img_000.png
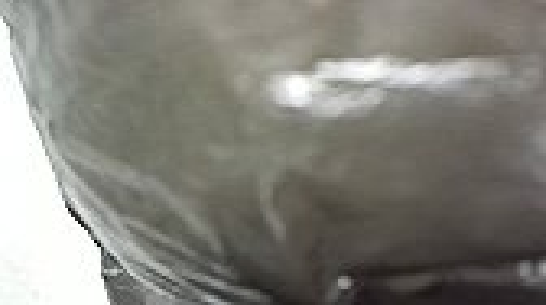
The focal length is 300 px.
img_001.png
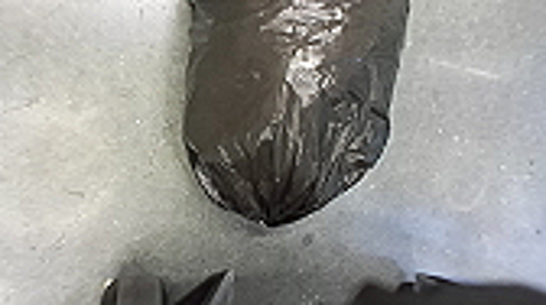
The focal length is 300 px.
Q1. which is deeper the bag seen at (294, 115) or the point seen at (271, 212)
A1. point

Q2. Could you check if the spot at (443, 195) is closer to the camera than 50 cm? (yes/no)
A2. No

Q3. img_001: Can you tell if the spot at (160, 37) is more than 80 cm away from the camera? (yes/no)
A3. No

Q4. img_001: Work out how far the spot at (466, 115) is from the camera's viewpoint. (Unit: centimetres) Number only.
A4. 74

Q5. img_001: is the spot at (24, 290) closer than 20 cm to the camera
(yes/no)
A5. No

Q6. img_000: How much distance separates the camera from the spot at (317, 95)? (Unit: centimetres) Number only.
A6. 10

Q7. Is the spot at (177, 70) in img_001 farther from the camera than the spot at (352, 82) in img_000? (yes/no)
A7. Yes

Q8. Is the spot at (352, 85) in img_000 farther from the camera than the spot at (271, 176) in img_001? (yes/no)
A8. No

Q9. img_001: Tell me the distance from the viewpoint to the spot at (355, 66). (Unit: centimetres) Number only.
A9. 29

